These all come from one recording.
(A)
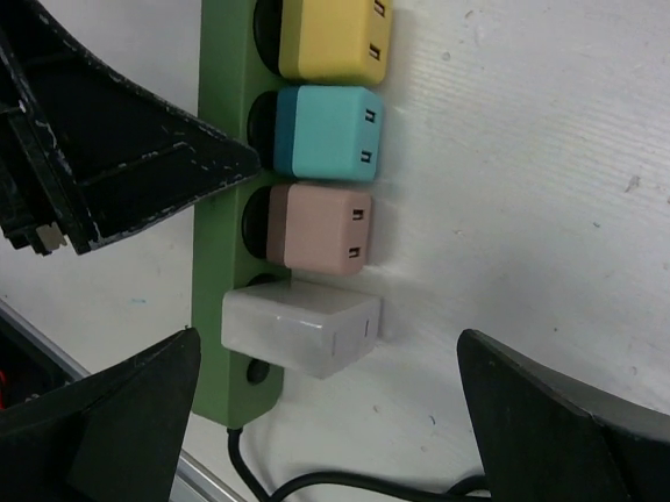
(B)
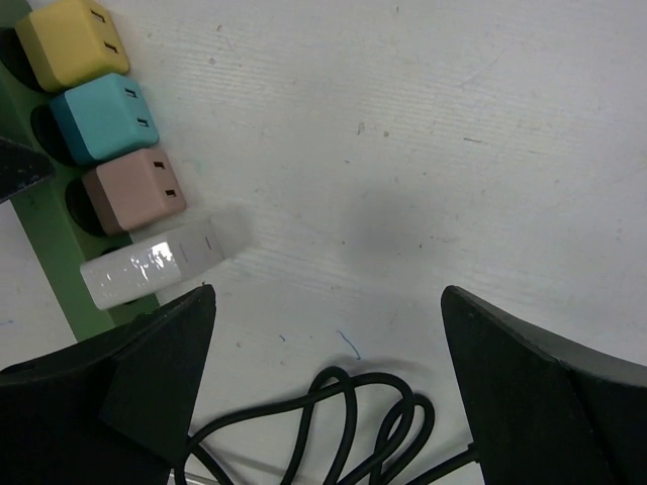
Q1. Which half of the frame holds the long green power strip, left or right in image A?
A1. Left.

